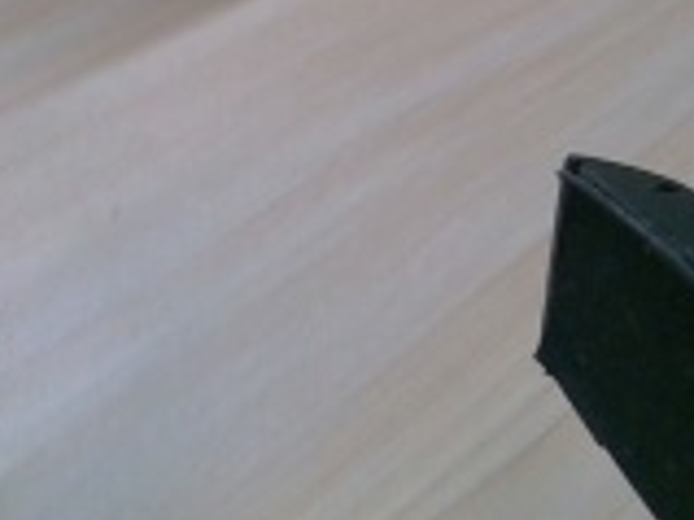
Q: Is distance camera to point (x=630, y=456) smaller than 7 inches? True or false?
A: True
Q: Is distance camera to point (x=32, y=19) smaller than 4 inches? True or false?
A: False
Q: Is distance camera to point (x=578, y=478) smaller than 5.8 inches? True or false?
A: False
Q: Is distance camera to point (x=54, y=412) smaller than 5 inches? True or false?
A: False
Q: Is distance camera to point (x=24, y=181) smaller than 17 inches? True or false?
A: True
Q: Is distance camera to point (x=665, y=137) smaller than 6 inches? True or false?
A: False
